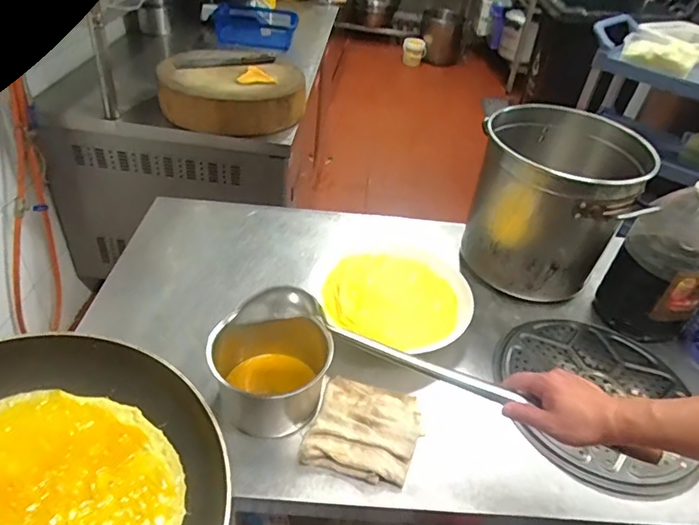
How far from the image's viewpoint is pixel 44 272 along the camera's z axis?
1710mm

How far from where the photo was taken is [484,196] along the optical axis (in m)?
0.97

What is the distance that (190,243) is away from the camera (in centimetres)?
111.6

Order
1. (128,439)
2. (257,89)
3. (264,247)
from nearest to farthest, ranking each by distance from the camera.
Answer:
(128,439) < (264,247) < (257,89)

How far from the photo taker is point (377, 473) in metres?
0.69

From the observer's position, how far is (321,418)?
0.74 m

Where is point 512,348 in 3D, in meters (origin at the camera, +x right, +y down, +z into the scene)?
(0.296, 0.155, 0.902)

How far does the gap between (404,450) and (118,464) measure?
1.315 feet

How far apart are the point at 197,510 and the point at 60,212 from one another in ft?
5.13

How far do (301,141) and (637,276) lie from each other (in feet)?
7.05

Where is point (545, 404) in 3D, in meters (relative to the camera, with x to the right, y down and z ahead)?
(0.227, 0.164, 0.575)

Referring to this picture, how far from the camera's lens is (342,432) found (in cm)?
72.4

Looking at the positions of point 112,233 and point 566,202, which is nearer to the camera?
point 566,202

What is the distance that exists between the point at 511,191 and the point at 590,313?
0.32 metres

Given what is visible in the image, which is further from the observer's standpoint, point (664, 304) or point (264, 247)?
point (264, 247)

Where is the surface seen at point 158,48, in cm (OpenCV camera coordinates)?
(-90.8, -101.9, 236.3)

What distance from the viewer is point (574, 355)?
903 millimetres

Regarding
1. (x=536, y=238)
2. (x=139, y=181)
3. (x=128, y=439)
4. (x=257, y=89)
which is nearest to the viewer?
(x=128, y=439)

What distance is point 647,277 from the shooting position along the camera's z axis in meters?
0.92

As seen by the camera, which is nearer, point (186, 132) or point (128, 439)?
point (128, 439)

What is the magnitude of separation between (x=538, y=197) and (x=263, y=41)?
1859mm

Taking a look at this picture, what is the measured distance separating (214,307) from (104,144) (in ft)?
3.12

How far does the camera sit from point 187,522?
0.45 metres
